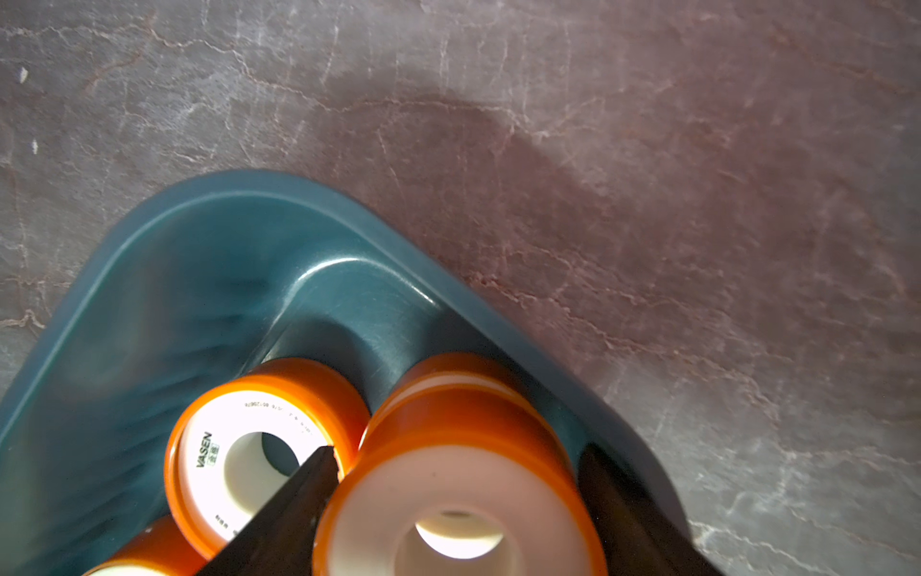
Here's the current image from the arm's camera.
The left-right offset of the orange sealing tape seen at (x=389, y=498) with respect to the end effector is 15 millimeters to the left.
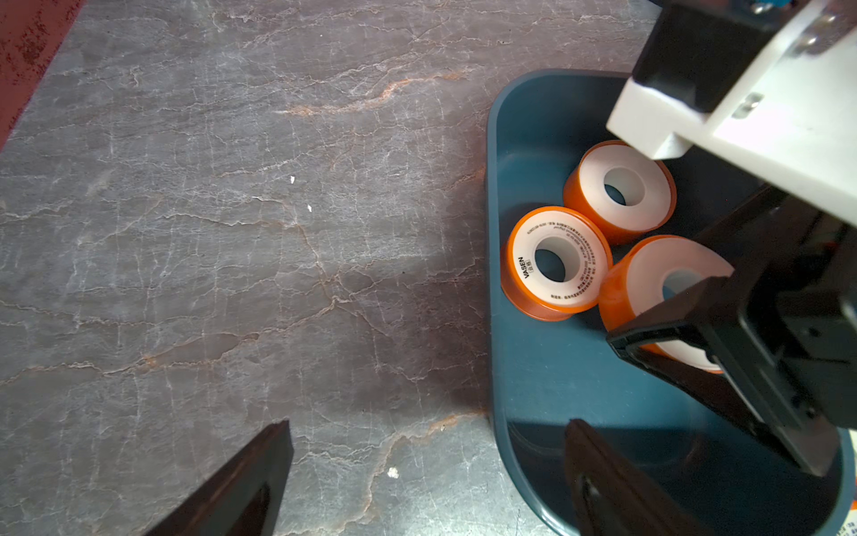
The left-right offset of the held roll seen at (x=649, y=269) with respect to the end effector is 127 millimeters to the right.
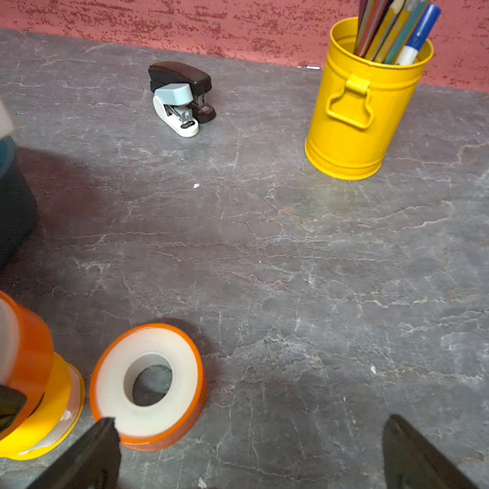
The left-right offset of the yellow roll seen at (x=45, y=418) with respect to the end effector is 115 millimeters to the left.
